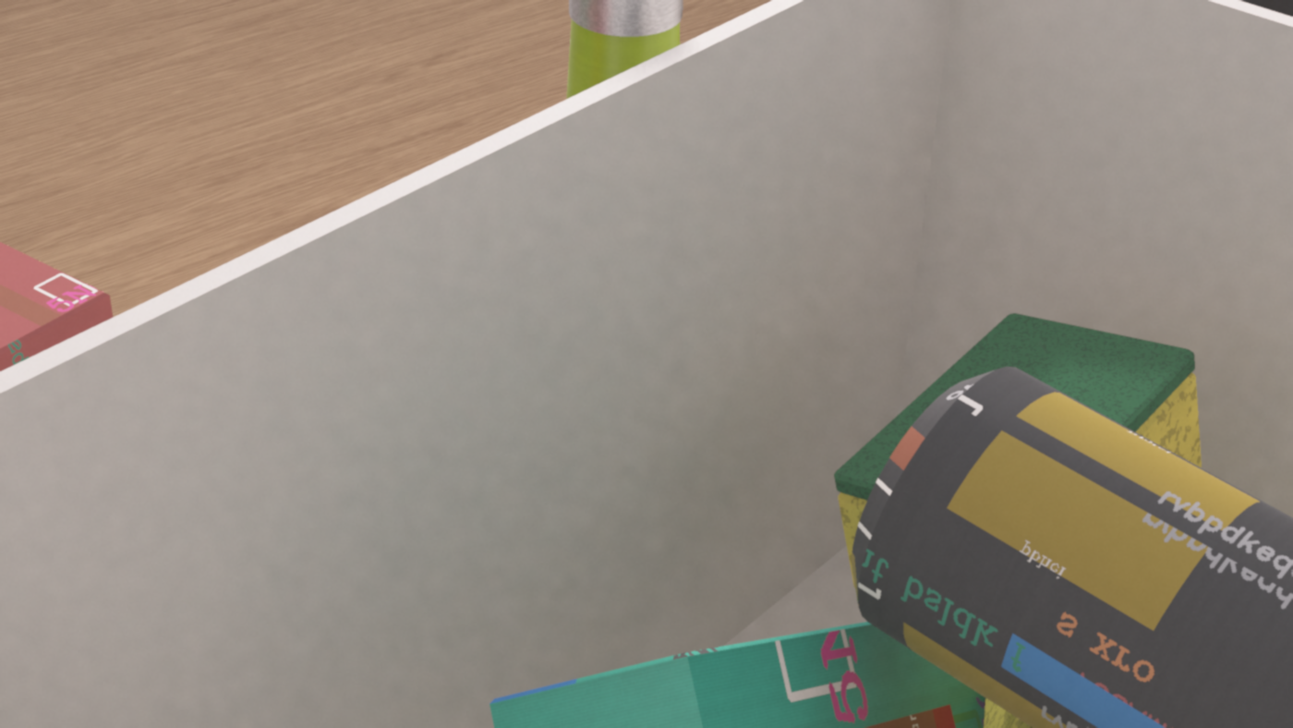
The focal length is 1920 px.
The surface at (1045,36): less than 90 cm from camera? yes
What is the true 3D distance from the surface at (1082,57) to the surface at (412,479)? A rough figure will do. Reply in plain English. It's about 23 cm.
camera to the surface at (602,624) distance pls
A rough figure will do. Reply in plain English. Maybe 55 cm.
